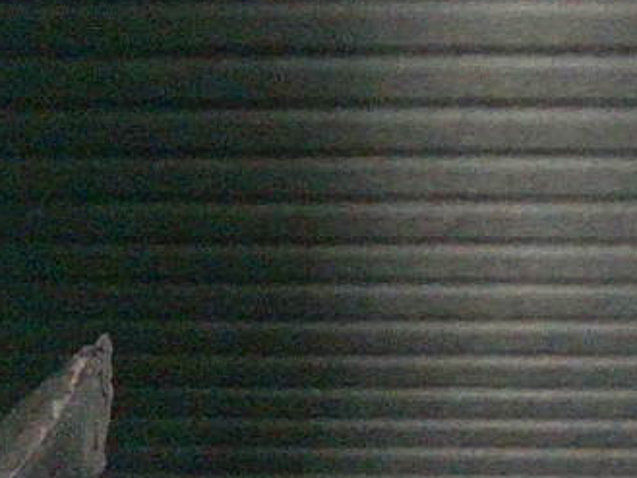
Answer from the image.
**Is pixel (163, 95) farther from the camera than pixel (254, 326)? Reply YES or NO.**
NO.

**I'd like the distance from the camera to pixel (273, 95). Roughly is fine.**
297 mm.

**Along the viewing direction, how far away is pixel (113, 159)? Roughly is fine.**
315 mm.

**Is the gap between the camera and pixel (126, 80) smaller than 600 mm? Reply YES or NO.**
YES.

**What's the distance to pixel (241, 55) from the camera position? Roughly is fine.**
288 mm.

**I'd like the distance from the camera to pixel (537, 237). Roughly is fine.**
328 mm.

